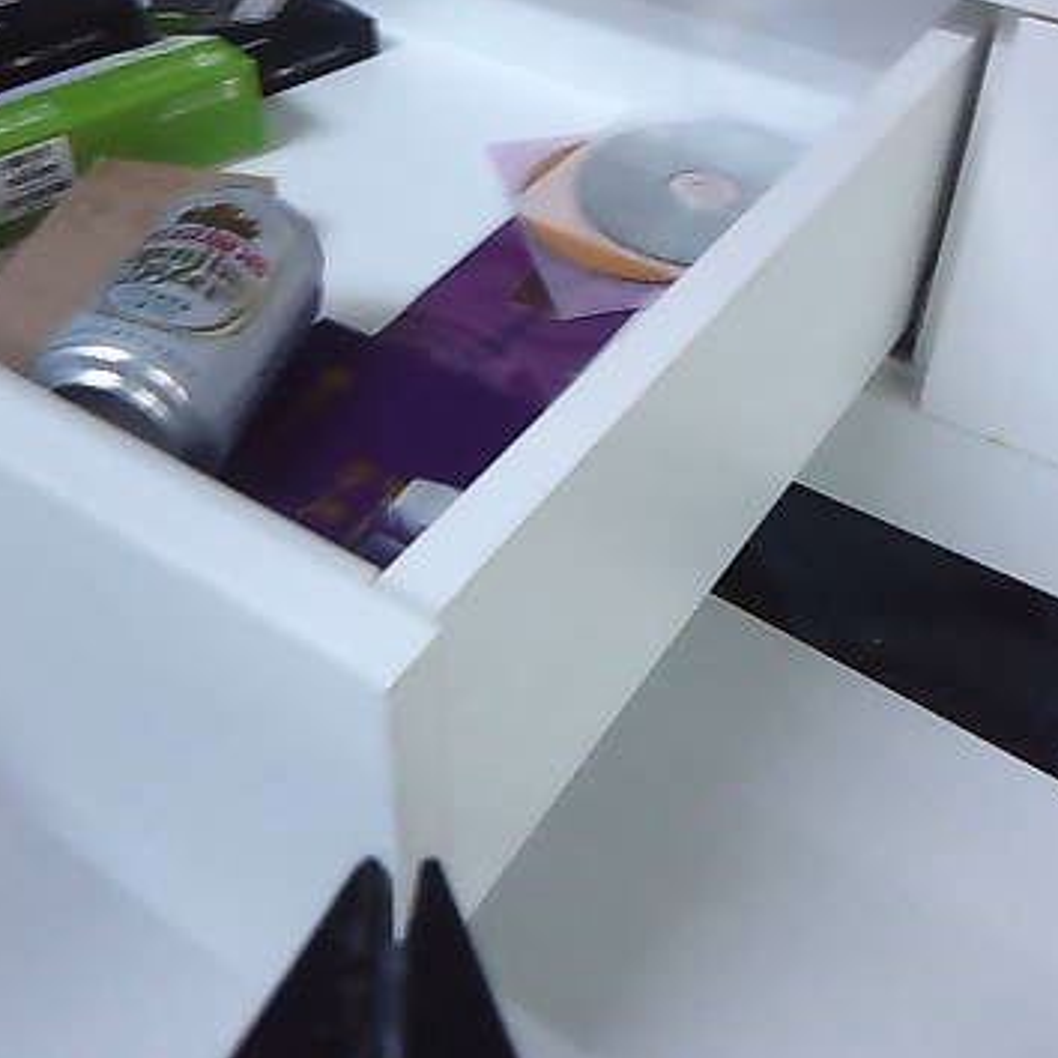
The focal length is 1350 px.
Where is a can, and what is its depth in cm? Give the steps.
Location: (174, 354)
Endpoints: (121, 266), (280, 367)
Apparent span = sqrt((280 - 121)**2 + (367 - 266)**2) = 188 px
Actual span ~ 6.2 cm
Depth = focal length * actual span / apparent span = 1350 * 6.2 / 188 = 44.5 cm
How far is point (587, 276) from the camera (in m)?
0.580
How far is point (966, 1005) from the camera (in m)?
0.516
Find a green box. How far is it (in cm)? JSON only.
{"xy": [174, 100], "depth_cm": 61.1}
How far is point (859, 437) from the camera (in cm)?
63.1
